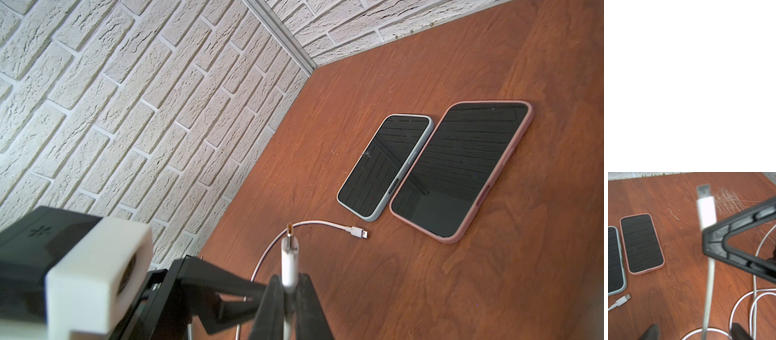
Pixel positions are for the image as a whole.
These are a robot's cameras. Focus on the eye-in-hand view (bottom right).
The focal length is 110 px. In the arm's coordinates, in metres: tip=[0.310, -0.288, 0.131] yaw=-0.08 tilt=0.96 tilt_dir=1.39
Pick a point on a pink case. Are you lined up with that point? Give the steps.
Pink case: pixel (641, 243)
Spot straight below the gripper: (687, 325)
Offset right in the picture ≈ -0.110 m
Offset up in the picture ≈ 0.153 m
Picture right, in the arm's axes = (cos(yaw), sin(yaw)) = (cos(-0.08), sin(-0.08)) = (0.997, -0.080)
Picture up, in the arm's axes = (-sin(yaw), cos(yaw)) = (0.080, 0.997)
Move = offset right × picture right + offset up × picture up = -0.110 × (0.997, -0.080) + 0.153 × (0.080, 0.997) = (-0.097, 0.161) m
New position = tip + move = (0.310, -0.288) + (-0.097, 0.161) = (0.213, -0.127) m
Distance to move = √((-0.097)² + 0.161²) = 0.188 m
Lined up (within 0.02 m)? 0.188 ≥ 0.02, so no
